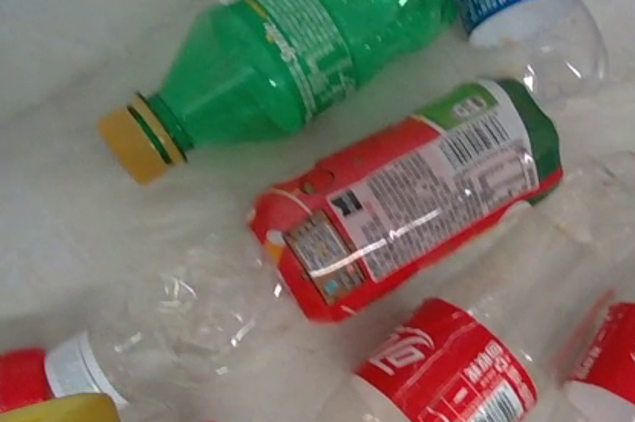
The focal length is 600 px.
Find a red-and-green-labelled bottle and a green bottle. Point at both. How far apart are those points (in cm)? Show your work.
Red-and-green-labelled bottle: at (401, 198), depth ~ 22.2 cm
Green bottle: at (271, 57), depth ~ 22.2 cm
Difference in the image plane ~ 7.1 cm
Depth difference = 22.2 - 22.2 = 0.0 cm
Straight-line distance = sqrt(difference in the image plane**2 + depth difference**2) = sqrt(7.1**2 + 0.0**2) = 7.1 cm
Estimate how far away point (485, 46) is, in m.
0.306
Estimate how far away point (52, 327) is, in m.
0.231
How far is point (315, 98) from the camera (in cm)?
23.7
